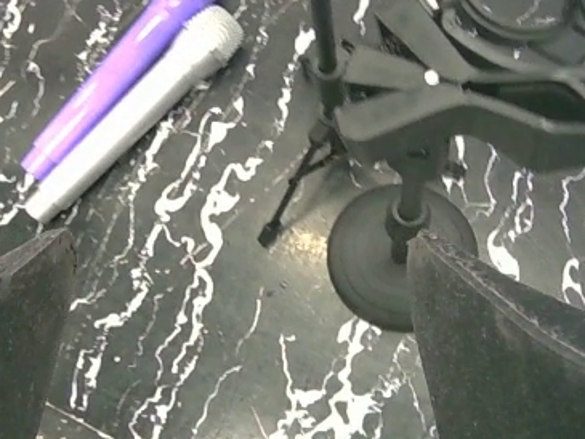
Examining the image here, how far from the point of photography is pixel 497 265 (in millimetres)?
478

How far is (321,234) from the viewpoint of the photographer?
49.7 cm

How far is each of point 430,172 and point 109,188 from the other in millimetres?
350

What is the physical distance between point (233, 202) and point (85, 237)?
129mm

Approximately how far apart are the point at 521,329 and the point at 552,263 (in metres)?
0.41

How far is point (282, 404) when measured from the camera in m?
0.47

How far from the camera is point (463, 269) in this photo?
117 mm

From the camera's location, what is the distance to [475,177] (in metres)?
0.49

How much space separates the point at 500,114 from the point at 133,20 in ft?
1.52

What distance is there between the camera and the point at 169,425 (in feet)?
1.57

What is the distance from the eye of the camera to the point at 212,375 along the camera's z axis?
1.588ft

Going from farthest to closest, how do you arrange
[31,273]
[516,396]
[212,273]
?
[212,273] > [31,273] > [516,396]

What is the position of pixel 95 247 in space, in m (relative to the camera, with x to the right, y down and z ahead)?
(-0.164, 0.023, 0.517)

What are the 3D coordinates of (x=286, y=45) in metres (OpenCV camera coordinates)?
(-0.006, -0.151, 0.537)

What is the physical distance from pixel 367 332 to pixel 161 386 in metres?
0.16

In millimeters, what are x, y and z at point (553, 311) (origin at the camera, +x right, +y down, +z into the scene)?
(39, 14, 98)

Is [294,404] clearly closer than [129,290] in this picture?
Yes

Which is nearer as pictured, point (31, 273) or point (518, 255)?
point (31, 273)

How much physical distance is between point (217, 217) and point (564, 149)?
0.36 m

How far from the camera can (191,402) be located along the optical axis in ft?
1.58

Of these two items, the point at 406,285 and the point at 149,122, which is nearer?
the point at 406,285

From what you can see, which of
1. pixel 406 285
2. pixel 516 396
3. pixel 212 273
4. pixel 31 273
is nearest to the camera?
pixel 516 396

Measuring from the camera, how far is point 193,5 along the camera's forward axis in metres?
0.52
